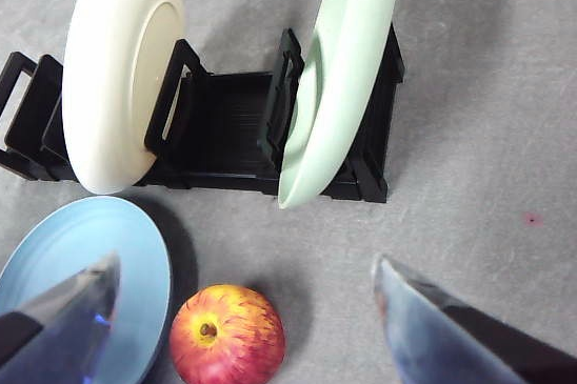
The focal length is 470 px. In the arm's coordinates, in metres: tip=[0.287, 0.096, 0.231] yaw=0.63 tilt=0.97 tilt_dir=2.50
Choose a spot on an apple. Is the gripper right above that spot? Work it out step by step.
Apple: at (226, 339)
Where the gripper would land: (377, 379)
Offset right in the image ≈ -0.079 m
Offset up in the image ≈ 0.018 m
Image right, in the arm's axes = (cos(yaw), sin(yaw)) = (cos(0.63), sin(0.63)) = (0.808, 0.589)
Image up, in the arm's axes = (-sin(yaw), cos(yaw)) = (-0.589, 0.808)
Move = offset right × image right + offset up × image up = -0.079 × (0.808, 0.589) + 0.018 × (-0.589, 0.808) = (-0.074, -0.032) m
Goal = tip + move = (0.287, 0.096) + (-0.074, -0.032) = (0.213, 0.064) m
Length of the move = √((-0.074)² + (-0.032)²) = 0.081 m
Lined up (within 0.02 m)? 0.081 ≥ 0.02, so no
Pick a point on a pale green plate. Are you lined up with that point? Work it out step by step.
Pale green plate: at (344, 52)
Where the gripper would land: (377, 379)
Offset right in the image ≈ 0.029 m, ignoring height (the point only appears left of the landing spot because of the viewpoint)
Offset up in the image ≈ 0.113 m
Image right, in the arm's axes = (cos(yaw), sin(yaw)) = (cos(0.63), sin(0.63)) = (0.808, 0.589)
Image up, in the arm's axes = (-sin(yaw), cos(yaw)) = (-0.589, 0.808)
Move = offset right × image right + offset up × image up = 0.029 × (0.808, 0.589) + 0.113 × (-0.589, 0.808) = (-0.043, 0.108) m
Goal = tip + move = (0.287, 0.096) + (-0.043, 0.108) = (0.244, 0.204) m
Length of the move = √((-0.043)² + 0.108²) = 0.116 m
Lined up (within 0.02 m)? 0.116 ≥ 0.02, so no
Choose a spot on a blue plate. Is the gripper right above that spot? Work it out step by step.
Blue plate: at (137, 278)
Where the gripper would land: (377, 379)
Offset right in the image ≈ -0.193 m
Offset up in the image ≈ 0.089 m
Image right, in the arm's axes = (cos(yaw), sin(yaw)) = (cos(0.63), sin(0.63)) = (0.808, 0.589)
Image up, in the arm's axes = (-sin(yaw), cos(yaw)) = (-0.589, 0.808)
Move = offset right × image right + offset up × image up = -0.193 × (0.808, 0.589) + 0.089 × (-0.589, 0.808) = (-0.208, -0.042) m
Goal = tip + move = (0.287, 0.096) + (-0.208, -0.042) = (0.079, 0.054) m
Length of the move = √((-0.208)² + (-0.042)²) = 0.212 m
Lined up (within 0.02 m)? 0.212 ≥ 0.02, so no
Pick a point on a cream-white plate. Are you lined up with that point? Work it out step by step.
Cream-white plate: at (120, 62)
Where the gripper would land: (377, 379)
Offset right in the image ≈ -0.114 m
Offset up in the image ≈ 0.172 m
Image right, in the arm's axes = (cos(yaw), sin(yaw)) = (cos(0.63), sin(0.63)) = (0.808, 0.589)
Image up, in the arm's axes = (-sin(yaw), cos(yaw)) = (-0.589, 0.808)
Move = offset right × image right + offset up × image up = -0.114 × (0.808, 0.589) + 0.172 × (-0.589, 0.808) = (-0.193, 0.072) m
Goal = tip + move = (0.287, 0.096) + (-0.193, 0.072) = (0.094, 0.168) m
Length of the move = √((-0.193)² + 0.072²) = 0.206 m
Lined up (within 0.02 m)? 0.206 ≥ 0.02, so no
